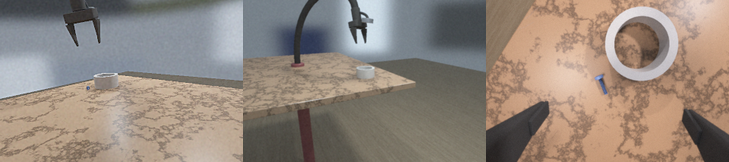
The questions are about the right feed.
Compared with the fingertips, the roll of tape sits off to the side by 6.5 centimeters right.
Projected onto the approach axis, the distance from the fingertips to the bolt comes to 15.7 centimeters.
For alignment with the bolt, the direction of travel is left.
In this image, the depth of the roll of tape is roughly 25.0 centimeters.
